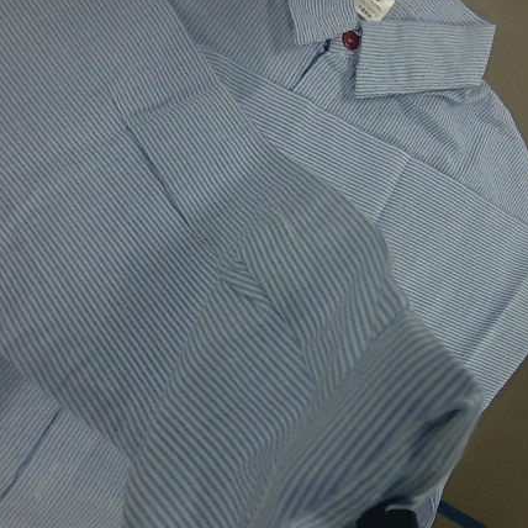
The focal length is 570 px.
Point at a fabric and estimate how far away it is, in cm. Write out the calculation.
Position in the image: (193, 294)
Opposite edges: (13, 363), (273, 149)
Apparent size = sqrt((273 - 13)^2 + (363 - 149)^2) = 337 px
Real size ≈ 19.3 cm
Depth = focal length * real size / apparent size = 570 * 19.3 / 337 = 32.6 cm
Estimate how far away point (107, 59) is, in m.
0.324
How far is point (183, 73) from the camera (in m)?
0.342
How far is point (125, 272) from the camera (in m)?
0.337
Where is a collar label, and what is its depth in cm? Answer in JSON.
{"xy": [374, 3], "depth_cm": 38.8}
